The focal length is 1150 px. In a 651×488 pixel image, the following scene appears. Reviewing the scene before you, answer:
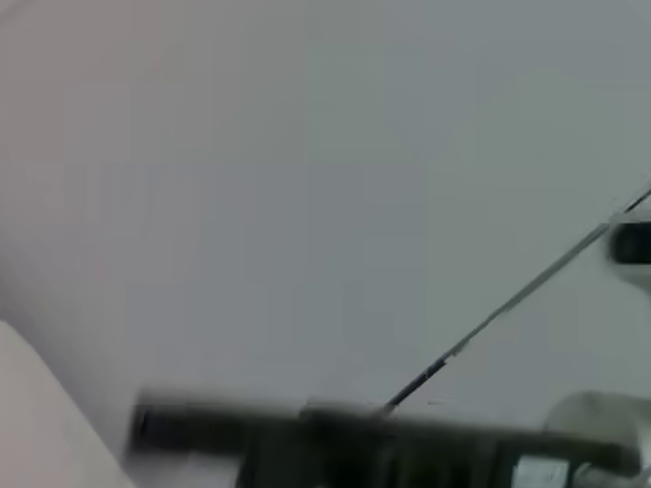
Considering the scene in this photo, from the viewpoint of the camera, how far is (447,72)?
0.764m

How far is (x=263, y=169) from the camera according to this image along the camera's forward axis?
0.779 metres

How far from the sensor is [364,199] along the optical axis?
0.763 meters

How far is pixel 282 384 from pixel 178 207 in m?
0.140

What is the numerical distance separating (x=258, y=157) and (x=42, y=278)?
0.548ft

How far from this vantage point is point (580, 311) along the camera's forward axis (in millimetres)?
728

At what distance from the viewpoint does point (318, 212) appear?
76.8 centimetres

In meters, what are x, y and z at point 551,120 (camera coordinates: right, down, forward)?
(0.148, -0.081, 0.746)

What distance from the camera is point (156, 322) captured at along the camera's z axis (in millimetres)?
779

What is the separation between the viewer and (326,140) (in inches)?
30.44

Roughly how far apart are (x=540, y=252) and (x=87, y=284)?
303 millimetres

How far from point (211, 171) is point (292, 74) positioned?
0.085m

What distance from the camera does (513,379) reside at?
0.730 m

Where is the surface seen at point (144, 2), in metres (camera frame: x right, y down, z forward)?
(-0.123, -0.166, 0.810)

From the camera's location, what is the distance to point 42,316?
0.794 metres

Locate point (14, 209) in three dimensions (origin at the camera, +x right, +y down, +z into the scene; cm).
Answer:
(-21.0, -2.4, 80.8)

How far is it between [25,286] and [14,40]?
0.172m

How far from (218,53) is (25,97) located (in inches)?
5.41
